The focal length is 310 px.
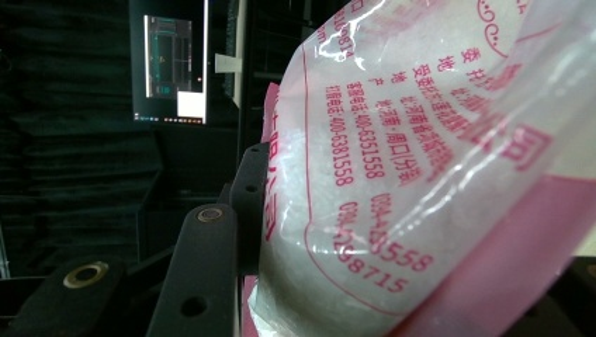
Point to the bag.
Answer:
(394, 183)

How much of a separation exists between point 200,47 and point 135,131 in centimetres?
80.1

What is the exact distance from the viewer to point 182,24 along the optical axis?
177.6 centimetres

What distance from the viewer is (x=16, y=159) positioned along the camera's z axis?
2075 mm

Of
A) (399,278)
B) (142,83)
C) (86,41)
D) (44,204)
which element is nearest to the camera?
(399,278)

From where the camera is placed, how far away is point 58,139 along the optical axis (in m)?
2.090

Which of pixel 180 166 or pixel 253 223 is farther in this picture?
pixel 180 166

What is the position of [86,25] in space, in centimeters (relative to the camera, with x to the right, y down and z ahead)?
(-136.7, -92.6, 195.6)

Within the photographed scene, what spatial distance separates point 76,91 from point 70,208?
2.772 ft

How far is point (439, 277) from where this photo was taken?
6.7 centimetres

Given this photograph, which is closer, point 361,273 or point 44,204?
point 361,273

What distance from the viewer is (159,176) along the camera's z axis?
6.842 ft

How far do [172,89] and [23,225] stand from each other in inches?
60.99

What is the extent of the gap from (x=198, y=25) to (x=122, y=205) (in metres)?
1.412

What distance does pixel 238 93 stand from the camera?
4.480 ft

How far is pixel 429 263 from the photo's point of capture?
0.067 m

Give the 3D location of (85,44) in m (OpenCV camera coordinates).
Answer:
(-1.394, -0.818, 1.980)

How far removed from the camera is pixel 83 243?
7.512 feet
